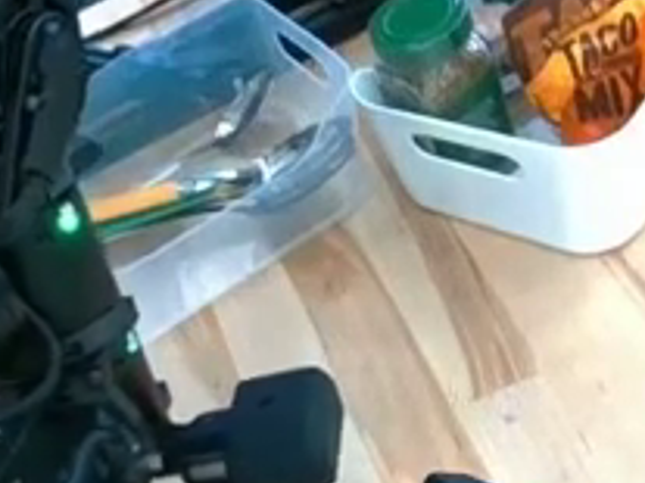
> Seen from the camera, which is farther off, the point at (222, 182) or the point at (534, 472)?
Probably the point at (222, 182).
> Seen from the camera, which is farther off, the point at (229, 148) or the point at (528, 288)?
Probably the point at (229, 148).
> Seen from the camera, which is farther off, the point at (493, 76) or the point at (338, 194)?
Probably the point at (338, 194).
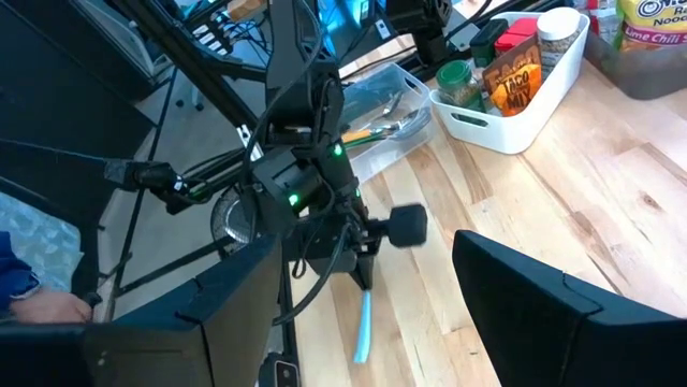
> Seen from the camera, which is farther off, the point at (572, 269) or the point at (235, 295)?
Probably the point at (572, 269).
> Seen from the camera, which is farther off, the point at (235, 142) or the point at (628, 141)?
Probably the point at (235, 142).
> Seen from the camera, which is farther off, the point at (115, 217) or the point at (318, 101)?
Probably the point at (115, 217).
